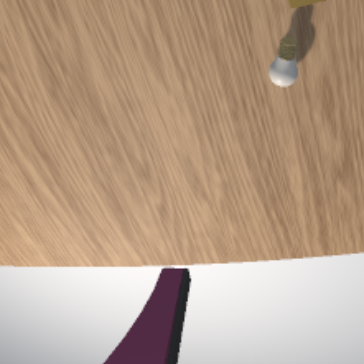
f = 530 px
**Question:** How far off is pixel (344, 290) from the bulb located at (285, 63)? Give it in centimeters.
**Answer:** About 195.8 cm

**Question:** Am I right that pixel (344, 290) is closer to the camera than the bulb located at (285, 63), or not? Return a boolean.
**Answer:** False

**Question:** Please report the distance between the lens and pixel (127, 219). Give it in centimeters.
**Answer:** About 59.8 cm

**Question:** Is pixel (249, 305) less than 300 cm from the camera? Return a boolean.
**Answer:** True

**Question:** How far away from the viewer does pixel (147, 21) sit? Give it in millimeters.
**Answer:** About 414 mm

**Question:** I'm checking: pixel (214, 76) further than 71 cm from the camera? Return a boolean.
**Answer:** False

